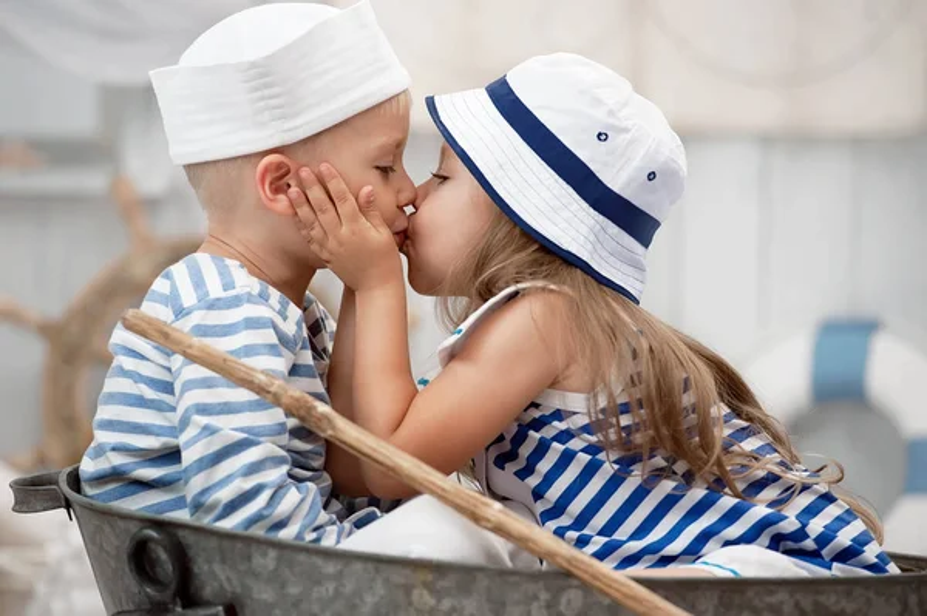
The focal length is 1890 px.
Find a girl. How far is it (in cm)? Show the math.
Location: (567, 337)
Opposite edges: (428, 101), (808, 573)
Size in the image = √((808 - 428)² + (573 - 101)²) = 606 px
Actual size ≈ 49.5 cm
Depth = focal length × actual size / size in the image = 1890 × 49.5 / 606 = 154.4 cm
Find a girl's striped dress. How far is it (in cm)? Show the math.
Location: (655, 505)
Opposite edges: (439, 360), (896, 570)
Size in the image = √((896 - 439)² + (570 - 360)²) = 503 px
Actual size ≈ 40.6 cm
Depth = focal length × actual size / size in the image = 1890 × 40.6 / 503 = 152.6 cm
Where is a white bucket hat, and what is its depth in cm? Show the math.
Location: (572, 162)
Opposite edges: (482, 88), (655, 230)
Size in the image = √((655 - 482)² + (230 - 88)²) = 224 px
Actual size ≈ 18.5 cm
Depth = focal length × actual size / size in the image = 1890 × 18.5 / 224 = 156.1 cm
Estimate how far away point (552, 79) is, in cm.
157.3
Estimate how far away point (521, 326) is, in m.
1.511
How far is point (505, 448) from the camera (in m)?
1.579
